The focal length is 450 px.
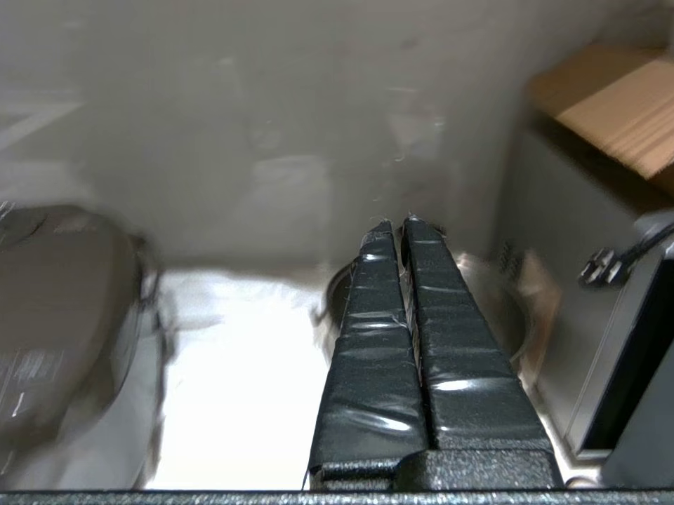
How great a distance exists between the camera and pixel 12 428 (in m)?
0.290

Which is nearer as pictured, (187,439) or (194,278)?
(187,439)

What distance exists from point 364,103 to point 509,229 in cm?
25.6

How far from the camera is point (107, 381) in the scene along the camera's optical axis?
1.120ft

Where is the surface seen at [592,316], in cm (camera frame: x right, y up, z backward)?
(22.9, -5.8, -38.8)

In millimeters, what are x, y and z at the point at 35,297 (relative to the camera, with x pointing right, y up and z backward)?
(-234, -35, -368)

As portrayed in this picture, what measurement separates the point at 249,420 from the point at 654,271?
395mm

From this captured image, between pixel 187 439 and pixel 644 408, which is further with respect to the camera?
pixel 187 439

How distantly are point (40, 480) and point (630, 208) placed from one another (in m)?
0.471

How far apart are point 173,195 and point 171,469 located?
0.401m

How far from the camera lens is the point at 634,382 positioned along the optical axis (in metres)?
0.374

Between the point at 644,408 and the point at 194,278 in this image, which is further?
the point at 194,278

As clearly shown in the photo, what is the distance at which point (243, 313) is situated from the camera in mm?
601

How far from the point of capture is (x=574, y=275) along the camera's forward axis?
416mm

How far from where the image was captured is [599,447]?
41.8cm

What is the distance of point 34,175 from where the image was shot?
26.99 inches

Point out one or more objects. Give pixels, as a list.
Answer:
- cardboard box (654,104)

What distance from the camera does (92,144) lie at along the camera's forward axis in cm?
65.6
